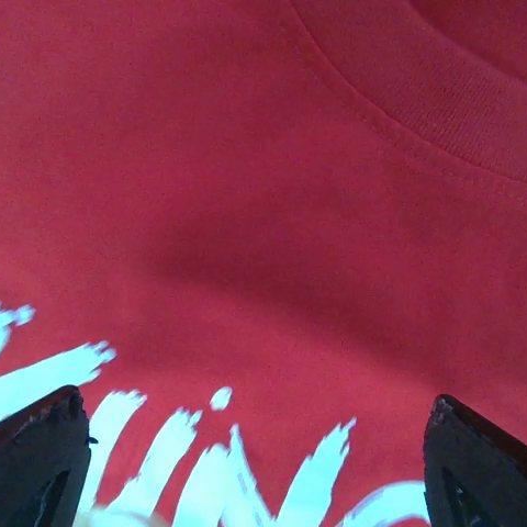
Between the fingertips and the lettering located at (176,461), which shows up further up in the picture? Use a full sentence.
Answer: The fingertips are further up in the picture.
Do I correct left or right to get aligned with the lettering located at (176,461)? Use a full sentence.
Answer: The lateral correction needed for the lettering located at (176,461) is to the left.
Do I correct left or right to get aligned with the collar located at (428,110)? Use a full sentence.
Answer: The lateral correction needed for the collar located at (428,110) is to the right.
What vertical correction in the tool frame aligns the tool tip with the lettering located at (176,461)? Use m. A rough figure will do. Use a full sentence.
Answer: The vertical component of the lettering located at (176,461)'s offset from the gripper axis, in the wrist image, is 0.03 meters down.
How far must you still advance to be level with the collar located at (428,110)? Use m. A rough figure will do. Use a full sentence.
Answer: The axial distance from the jaws to the collar located at (428,110) is 0.03 meters.
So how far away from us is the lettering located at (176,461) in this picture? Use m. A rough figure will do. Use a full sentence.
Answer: Relative to the camera, the lettering located at (176,461) sits at a depth of 0.12 meters.
